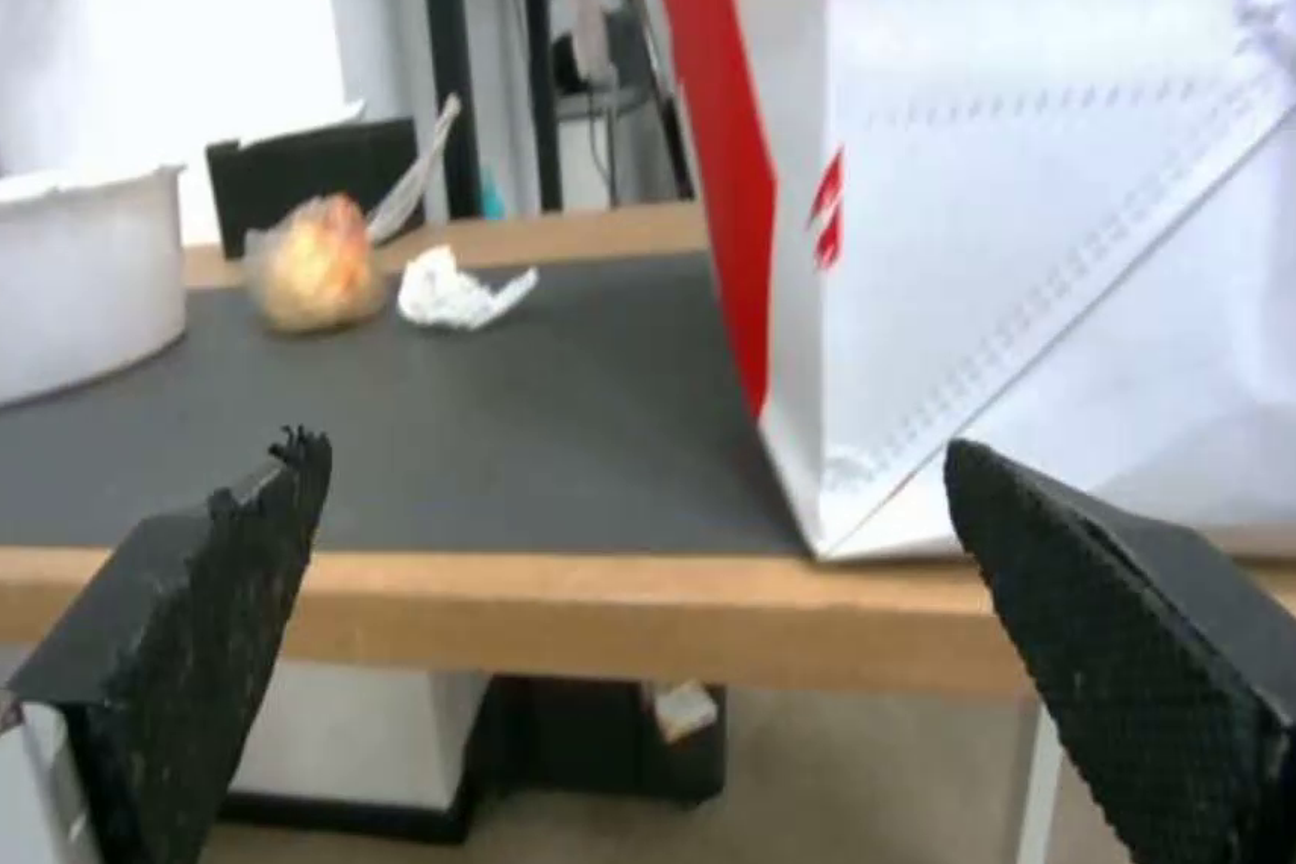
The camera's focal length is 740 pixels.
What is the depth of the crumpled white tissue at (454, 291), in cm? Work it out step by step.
Physical size: about 8.1 cm
Edge pixels: (400, 278), (515, 306)
Apparent size = sqrt((515 - 400)^2 + (306 - 278)^2) = 118 px
Depth = focal length * physical size / apparent size = 740 * 8.1 / 118 = 50.8 cm
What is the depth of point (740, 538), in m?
0.246
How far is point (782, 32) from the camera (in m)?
0.211
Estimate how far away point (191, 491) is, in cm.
31.7
